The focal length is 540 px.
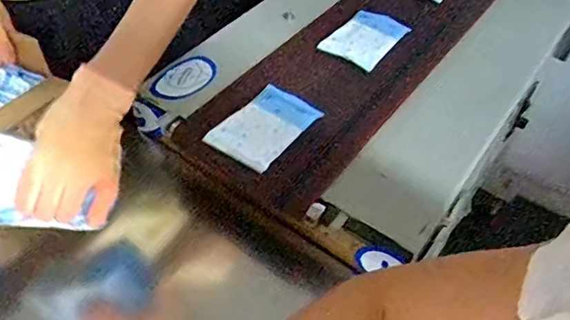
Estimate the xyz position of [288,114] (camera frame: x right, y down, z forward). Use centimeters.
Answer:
(0.4, -5.7, 68.1)

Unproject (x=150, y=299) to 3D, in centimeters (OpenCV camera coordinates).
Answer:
(-18.1, 18.8, 72.6)

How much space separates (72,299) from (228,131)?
0.964 feet

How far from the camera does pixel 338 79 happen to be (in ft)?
2.71

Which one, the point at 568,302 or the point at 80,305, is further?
the point at 80,305

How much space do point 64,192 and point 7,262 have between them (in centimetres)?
26.9

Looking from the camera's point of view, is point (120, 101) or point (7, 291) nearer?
point (120, 101)

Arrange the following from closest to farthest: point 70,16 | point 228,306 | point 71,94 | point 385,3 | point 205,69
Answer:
point 71,94
point 70,16
point 205,69
point 228,306
point 385,3

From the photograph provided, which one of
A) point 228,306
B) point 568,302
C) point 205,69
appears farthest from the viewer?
point 228,306

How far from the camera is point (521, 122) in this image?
3.296 ft

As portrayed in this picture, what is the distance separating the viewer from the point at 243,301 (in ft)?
2.78

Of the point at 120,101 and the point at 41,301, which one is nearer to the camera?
the point at 120,101

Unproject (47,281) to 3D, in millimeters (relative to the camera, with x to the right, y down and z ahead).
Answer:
(-315, 162, 719)

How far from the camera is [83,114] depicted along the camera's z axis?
52.7cm

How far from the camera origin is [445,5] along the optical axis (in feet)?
3.20

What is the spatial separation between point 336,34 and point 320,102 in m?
0.15

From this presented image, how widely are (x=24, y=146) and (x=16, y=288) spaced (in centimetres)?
28.3

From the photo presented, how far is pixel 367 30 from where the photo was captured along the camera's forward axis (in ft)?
2.61

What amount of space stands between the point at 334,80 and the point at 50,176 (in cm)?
45.5

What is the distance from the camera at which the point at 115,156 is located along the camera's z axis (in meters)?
0.53

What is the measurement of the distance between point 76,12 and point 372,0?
0.63 metres

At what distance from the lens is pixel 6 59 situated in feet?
2.11

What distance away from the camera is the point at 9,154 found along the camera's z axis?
20.67 inches
